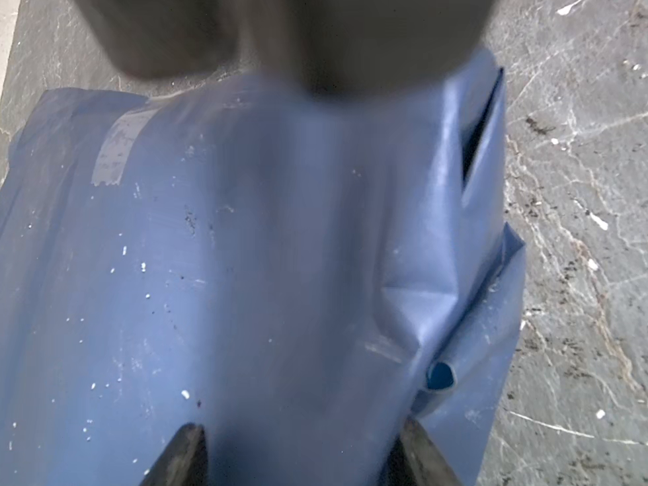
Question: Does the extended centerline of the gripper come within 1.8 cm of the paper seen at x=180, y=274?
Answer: No

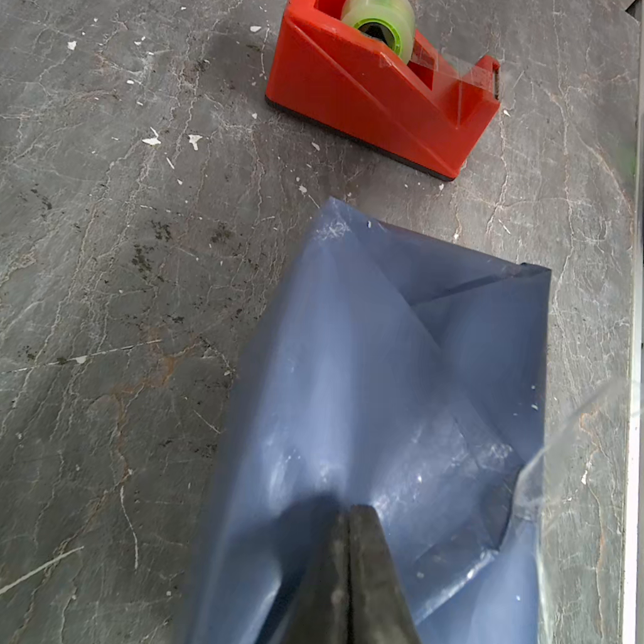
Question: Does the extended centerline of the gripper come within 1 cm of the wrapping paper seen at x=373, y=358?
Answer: No

